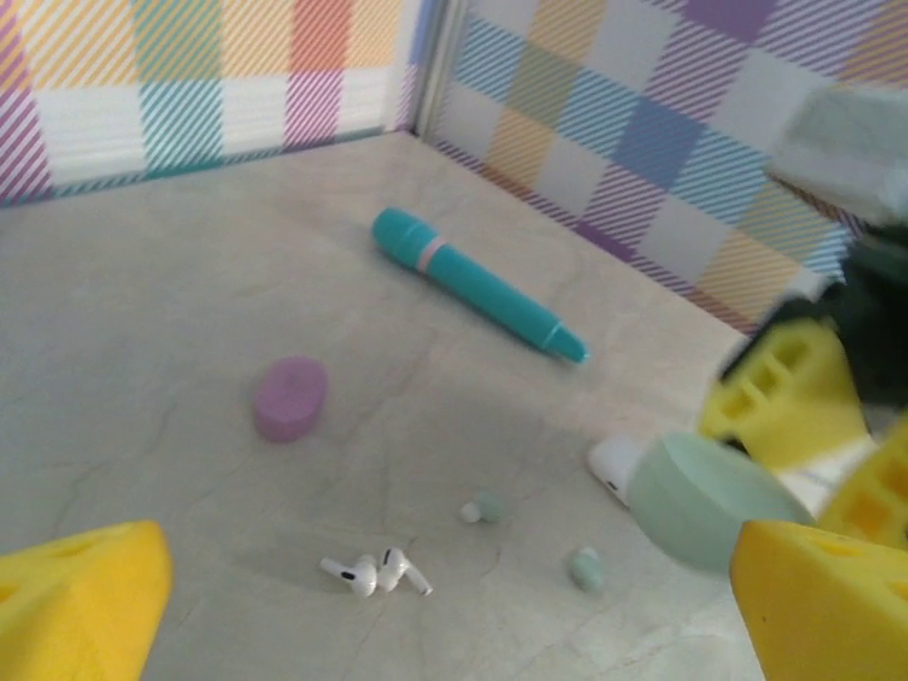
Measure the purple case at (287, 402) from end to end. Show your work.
Actual span ≈ 6.1 cm
Opposite edges: (274, 441), (303, 356)
Span in pixels = √((303 - 274)² + (441 - 356)²) = 90 px
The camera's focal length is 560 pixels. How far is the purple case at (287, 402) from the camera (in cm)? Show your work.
Distance from the camera = focal length · actual span / span in pixels = 560 · 6.1 / 90 = 38.0 cm
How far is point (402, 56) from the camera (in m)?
0.768
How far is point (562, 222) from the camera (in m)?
0.802
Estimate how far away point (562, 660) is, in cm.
30.3
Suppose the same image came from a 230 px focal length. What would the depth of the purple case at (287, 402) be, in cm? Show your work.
Distance from the camera = focal length · actual span / span in pixels = 230 · 6.1 / 90 = 15.6 cm
